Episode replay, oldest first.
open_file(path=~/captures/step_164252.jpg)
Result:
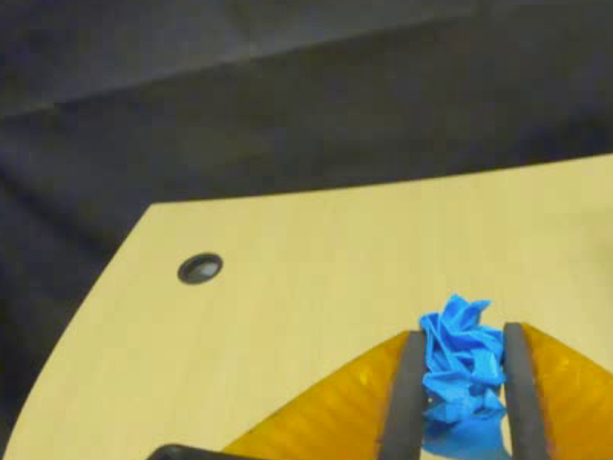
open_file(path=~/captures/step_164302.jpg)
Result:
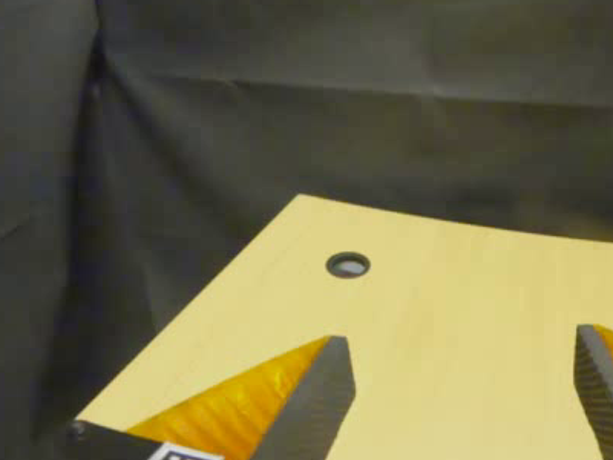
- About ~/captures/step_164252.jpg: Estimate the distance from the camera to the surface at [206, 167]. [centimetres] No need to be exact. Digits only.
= 73
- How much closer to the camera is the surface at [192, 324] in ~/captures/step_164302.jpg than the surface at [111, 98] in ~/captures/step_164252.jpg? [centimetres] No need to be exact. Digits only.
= 12
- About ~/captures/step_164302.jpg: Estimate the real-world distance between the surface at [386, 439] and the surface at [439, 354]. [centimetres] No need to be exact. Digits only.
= 13
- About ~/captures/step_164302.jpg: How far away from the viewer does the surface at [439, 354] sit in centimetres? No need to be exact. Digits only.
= 49
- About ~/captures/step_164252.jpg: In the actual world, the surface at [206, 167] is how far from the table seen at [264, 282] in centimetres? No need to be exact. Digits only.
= 30
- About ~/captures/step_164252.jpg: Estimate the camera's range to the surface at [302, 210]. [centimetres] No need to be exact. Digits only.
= 58
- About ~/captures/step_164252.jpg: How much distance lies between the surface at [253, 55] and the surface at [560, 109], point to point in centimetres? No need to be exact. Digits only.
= 43
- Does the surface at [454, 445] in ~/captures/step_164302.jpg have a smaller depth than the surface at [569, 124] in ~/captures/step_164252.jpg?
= yes
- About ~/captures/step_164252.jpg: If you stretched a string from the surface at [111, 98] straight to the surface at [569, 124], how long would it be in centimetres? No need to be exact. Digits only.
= 67
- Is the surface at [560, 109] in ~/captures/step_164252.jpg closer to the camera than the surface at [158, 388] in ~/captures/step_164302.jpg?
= no
